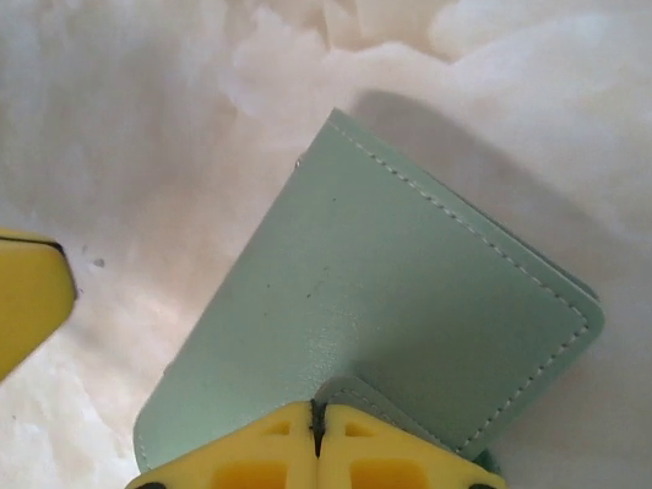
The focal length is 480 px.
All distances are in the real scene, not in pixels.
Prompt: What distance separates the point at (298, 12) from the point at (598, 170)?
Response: approx. 9.0 centimeters

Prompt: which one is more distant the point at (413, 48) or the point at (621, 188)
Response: the point at (413, 48)

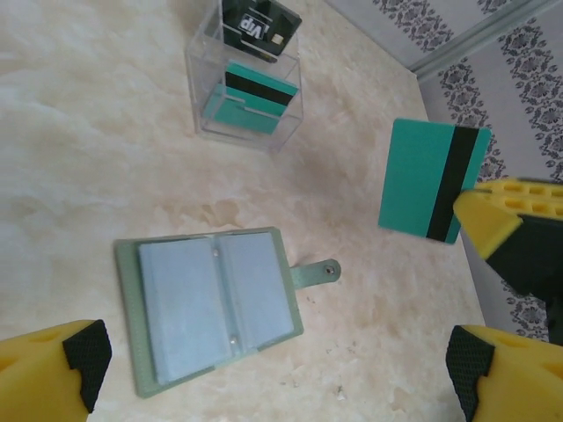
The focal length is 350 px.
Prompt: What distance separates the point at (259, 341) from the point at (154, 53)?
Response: approx. 27.3 centimeters

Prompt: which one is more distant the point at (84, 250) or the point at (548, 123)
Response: the point at (548, 123)

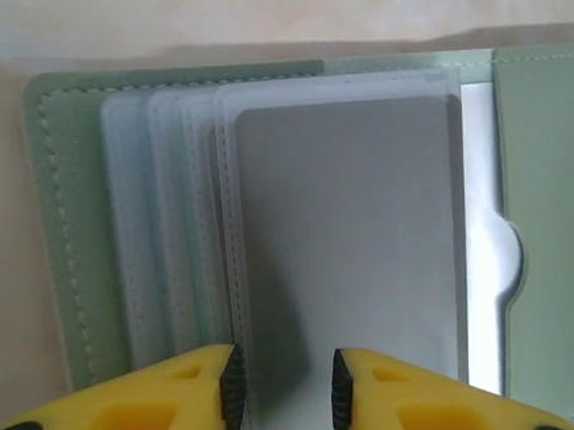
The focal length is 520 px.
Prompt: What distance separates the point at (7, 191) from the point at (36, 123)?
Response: approx. 1.3 centimeters

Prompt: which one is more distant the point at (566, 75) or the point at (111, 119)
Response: the point at (566, 75)

